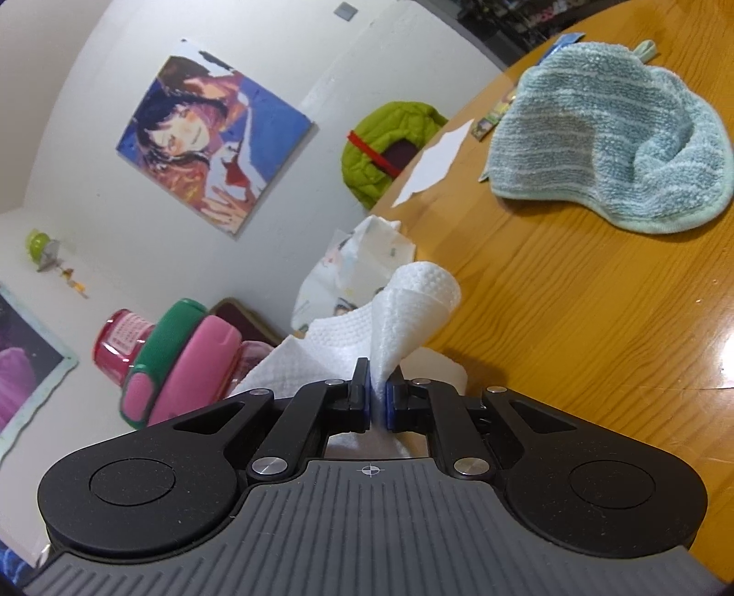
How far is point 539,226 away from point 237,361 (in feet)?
0.71

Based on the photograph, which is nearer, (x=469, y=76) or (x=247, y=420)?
(x=247, y=420)

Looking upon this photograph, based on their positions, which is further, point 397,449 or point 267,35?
point 267,35

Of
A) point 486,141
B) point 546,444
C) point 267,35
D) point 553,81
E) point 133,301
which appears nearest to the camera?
point 546,444

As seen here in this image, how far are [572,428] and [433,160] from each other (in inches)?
22.89

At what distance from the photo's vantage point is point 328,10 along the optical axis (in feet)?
4.10

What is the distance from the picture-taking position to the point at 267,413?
8.1 cm

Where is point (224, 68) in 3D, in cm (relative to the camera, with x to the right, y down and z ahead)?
(-73.9, -108.3, 130.2)

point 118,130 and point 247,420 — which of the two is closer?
point 247,420

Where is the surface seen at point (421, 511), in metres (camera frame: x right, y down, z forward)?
(0.007, 0.035, 0.045)

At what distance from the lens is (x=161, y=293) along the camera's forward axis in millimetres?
1712

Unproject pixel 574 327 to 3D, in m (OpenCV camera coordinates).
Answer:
(0.105, 0.021, 0.159)

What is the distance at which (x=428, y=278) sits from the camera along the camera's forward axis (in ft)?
0.44

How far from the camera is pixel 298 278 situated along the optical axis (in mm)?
1759

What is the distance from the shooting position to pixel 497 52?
2.74m

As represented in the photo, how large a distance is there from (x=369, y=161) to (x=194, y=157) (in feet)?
2.93

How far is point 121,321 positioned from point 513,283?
0.23 metres

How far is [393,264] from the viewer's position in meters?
0.37

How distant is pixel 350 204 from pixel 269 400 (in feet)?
5.29

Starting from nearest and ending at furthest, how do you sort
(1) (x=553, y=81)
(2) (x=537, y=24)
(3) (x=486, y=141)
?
(1) (x=553, y=81) → (3) (x=486, y=141) → (2) (x=537, y=24)

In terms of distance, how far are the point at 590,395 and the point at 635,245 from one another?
0.279ft

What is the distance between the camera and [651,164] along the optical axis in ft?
0.42

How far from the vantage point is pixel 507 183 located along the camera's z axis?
0.25m
